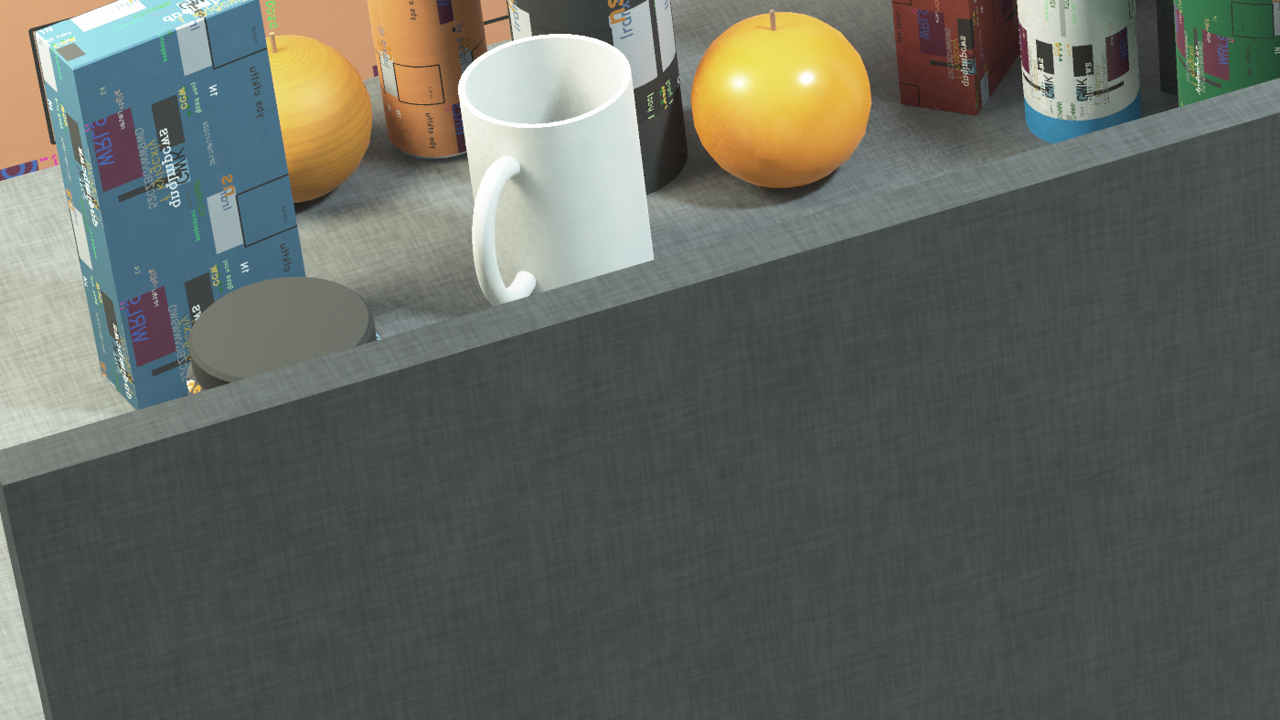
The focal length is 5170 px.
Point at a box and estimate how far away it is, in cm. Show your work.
Position in the image: (167, 174)
Opposite edges: (71, 216), (287, 173)
Size in the image = √((287 - 71)² + (216 - 173)²) = 220 px
Real size ≈ 9.8 cm
Distance = focal length · real size / size in the image = 5170 · 9.8 / 220 = 230.3 cm
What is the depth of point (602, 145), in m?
2.31
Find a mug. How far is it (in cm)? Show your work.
Position in the image: (553, 164)
Opposite edges: (471, 176), (640, 155)
Size in the image = √((640 - 471)² + (176 - 155)²) = 170 px
Real size ≈ 7.7 cm
Distance = focal length · real size / size in the image = 5170 · 7.7 / 170 = 234.2 cm
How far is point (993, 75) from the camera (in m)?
2.48
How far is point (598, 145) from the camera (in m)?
2.31
